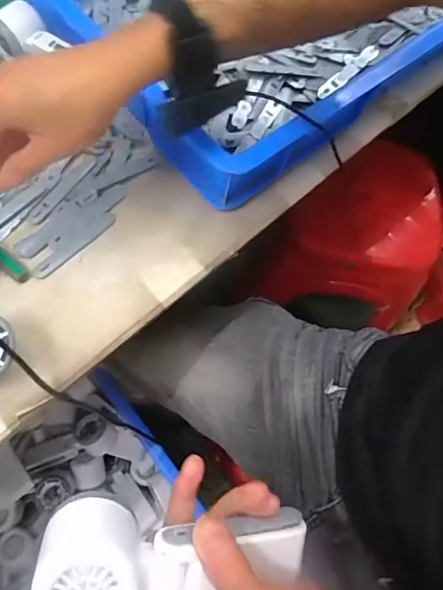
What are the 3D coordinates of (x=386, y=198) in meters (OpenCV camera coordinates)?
(0.286, -0.177, 0.841)

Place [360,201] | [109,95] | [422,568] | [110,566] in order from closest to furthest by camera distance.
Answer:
1. [110,566]
2. [109,95]
3. [422,568]
4. [360,201]

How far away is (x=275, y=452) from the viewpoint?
0.558m

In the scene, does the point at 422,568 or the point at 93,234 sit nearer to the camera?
the point at 422,568

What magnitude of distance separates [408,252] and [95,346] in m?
0.584

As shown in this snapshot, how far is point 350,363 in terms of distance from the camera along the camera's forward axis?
0.562m

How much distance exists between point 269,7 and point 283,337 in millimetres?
385

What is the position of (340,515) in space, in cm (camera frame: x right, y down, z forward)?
(11.3, 21.4, 49.9)

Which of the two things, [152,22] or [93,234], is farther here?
[93,234]

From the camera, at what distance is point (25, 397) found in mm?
381

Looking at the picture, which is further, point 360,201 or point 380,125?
point 360,201

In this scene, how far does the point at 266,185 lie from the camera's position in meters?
0.478

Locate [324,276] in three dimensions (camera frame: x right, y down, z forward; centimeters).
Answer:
(17.3, -3.9, 83.0)

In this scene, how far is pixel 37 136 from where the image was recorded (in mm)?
317

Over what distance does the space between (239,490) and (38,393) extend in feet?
0.596

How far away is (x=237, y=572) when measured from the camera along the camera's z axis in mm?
270

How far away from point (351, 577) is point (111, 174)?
1.503 feet

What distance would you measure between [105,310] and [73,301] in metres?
0.031

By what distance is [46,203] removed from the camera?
44.5 cm

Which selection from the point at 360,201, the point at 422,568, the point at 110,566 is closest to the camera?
the point at 110,566

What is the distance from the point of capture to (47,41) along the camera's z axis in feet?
1.545

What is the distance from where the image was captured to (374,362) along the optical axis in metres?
0.550

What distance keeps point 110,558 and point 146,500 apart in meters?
0.617
